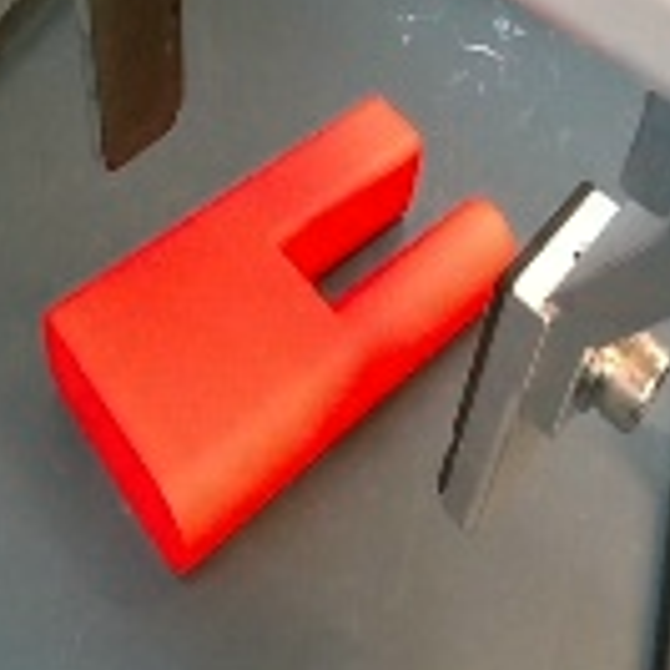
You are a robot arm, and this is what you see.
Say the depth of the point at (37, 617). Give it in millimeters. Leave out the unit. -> 147
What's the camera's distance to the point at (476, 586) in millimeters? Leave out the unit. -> 167
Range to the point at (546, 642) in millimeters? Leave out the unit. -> 163
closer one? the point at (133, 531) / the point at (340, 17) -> point at (133, 531)
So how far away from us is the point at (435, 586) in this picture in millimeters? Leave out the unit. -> 166
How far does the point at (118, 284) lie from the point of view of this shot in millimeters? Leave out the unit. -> 168
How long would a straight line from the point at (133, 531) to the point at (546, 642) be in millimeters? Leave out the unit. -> 87
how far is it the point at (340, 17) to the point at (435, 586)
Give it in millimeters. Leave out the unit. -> 157
